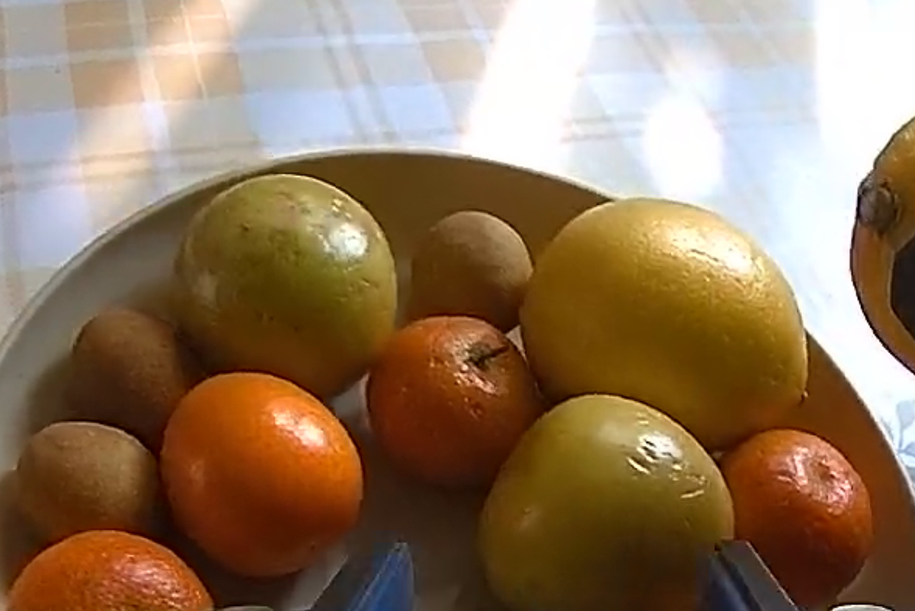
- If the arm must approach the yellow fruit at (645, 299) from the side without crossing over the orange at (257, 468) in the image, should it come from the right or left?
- Right.
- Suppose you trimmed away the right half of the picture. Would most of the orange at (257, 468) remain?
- Yes.
